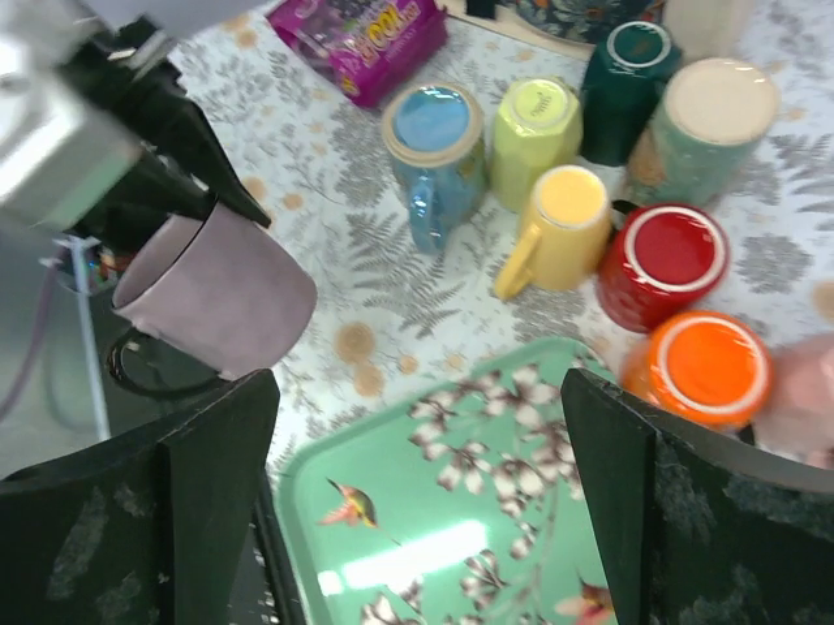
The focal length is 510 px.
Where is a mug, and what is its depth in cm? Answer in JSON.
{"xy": [433, 123], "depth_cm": 41.4}
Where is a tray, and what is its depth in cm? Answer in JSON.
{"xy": [435, 513], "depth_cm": 42.9}
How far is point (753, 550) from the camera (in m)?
0.06
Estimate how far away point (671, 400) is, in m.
0.35
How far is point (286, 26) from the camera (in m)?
0.55
